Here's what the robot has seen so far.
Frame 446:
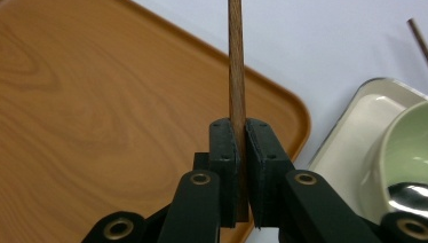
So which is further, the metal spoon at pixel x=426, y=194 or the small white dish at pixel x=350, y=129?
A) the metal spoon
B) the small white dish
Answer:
B
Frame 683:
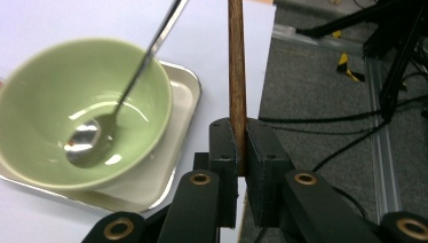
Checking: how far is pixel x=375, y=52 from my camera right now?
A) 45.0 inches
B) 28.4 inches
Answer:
A
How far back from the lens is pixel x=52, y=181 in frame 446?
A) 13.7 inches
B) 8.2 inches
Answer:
B
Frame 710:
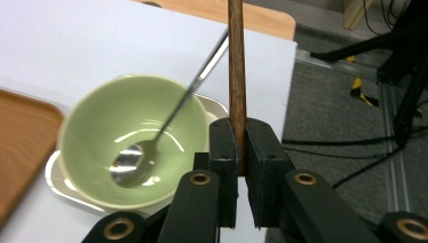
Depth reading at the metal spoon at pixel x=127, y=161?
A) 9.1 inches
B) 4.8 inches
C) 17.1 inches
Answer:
A
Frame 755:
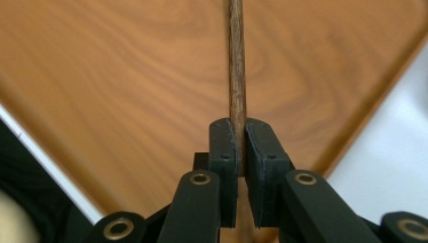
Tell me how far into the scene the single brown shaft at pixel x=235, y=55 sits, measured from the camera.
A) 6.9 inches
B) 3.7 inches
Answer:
A
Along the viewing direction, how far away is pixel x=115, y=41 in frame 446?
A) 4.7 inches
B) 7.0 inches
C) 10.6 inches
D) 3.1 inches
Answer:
C
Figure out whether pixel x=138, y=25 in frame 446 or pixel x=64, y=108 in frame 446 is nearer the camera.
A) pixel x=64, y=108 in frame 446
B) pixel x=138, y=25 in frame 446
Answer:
A
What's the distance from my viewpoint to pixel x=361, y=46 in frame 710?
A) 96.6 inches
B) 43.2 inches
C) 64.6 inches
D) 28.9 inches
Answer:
B
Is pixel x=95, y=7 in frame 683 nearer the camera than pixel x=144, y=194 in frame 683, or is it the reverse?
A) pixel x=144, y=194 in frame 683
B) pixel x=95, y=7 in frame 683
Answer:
A
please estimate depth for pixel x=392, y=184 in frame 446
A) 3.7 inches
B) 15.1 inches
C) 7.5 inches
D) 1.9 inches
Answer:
C
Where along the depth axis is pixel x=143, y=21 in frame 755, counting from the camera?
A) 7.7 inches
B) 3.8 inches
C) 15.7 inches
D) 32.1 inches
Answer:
A
